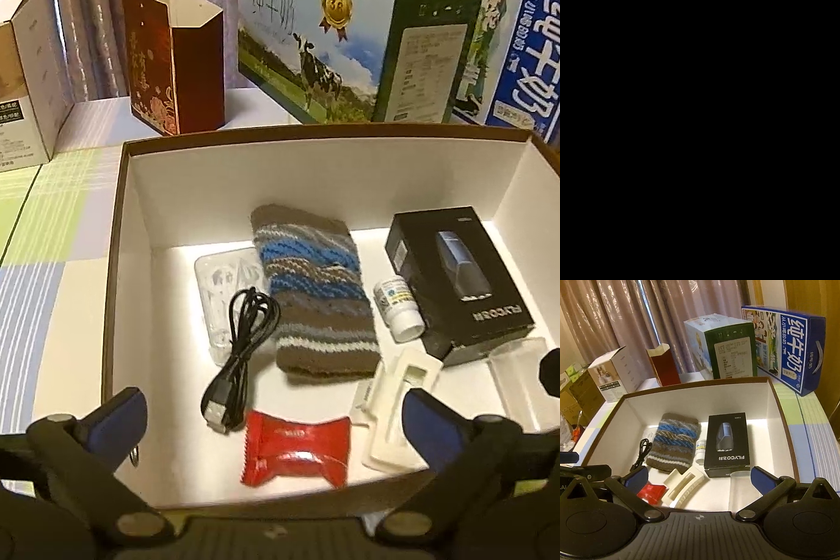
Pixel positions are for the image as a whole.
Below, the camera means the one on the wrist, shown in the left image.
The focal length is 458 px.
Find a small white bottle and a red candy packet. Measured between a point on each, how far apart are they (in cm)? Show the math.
Small white bottle: at (399, 304), depth ≈ 33.2 cm
Red candy packet: at (297, 450), depth ≈ 27.1 cm
Gap in the image plane ≈ 11.8 cm
Depth gap = 33.2 − 27.1 = 6.1 cm
Straight-line distance = √(gap in the image plane² + depth gap²) = √(11.8² + 6.1²) = 13.3 cm
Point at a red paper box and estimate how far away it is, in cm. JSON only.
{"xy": [176, 67], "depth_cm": 39.8}
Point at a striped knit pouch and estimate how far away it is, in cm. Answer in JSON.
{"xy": [315, 293], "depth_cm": 32.2}
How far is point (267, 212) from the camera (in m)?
0.352
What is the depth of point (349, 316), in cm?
32.2
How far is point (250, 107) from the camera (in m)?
0.531
